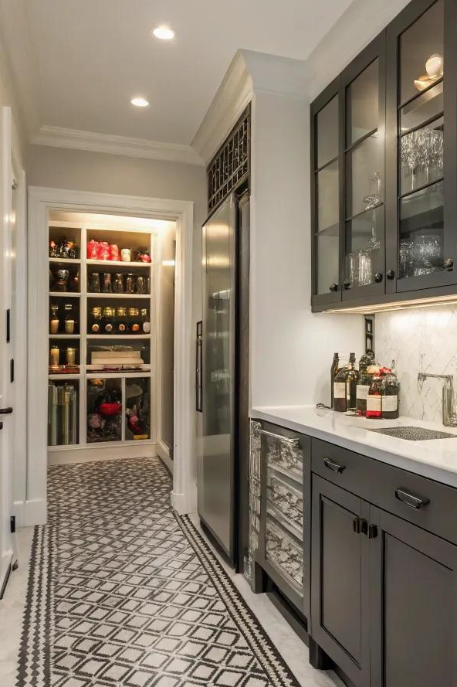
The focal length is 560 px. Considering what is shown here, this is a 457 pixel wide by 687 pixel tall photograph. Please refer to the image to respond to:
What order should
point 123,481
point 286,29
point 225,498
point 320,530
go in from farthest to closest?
point 123,481 > point 225,498 > point 286,29 > point 320,530

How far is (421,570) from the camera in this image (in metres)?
1.48

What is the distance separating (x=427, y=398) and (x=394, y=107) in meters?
1.25

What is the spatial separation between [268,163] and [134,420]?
14.0 feet

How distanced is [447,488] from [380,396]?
3.85 feet

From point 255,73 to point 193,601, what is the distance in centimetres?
276

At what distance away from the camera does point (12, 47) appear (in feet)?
9.54

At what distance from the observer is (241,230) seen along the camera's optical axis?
320cm

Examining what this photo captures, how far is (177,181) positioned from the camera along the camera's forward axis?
4.48 meters

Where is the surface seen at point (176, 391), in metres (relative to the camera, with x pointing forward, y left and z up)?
(4.57, 0.40, -0.39)

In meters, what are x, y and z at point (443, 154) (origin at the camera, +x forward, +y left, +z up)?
(1.95, -0.76, 0.66)

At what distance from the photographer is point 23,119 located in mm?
3779

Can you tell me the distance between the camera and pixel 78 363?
6.55m

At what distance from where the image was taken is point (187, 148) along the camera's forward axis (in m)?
4.42

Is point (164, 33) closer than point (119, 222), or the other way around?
point (164, 33)

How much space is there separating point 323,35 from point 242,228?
40.4 inches

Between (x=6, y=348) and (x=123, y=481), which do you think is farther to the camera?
(x=123, y=481)

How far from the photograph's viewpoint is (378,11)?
239 cm

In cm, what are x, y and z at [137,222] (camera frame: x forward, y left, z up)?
(645, 99, 134)

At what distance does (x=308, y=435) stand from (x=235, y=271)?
125 centimetres

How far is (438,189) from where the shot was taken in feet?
6.56

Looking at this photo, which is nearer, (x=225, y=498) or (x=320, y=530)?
(x=320, y=530)

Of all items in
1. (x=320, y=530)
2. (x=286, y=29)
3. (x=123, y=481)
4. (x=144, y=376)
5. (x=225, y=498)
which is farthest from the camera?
(x=144, y=376)
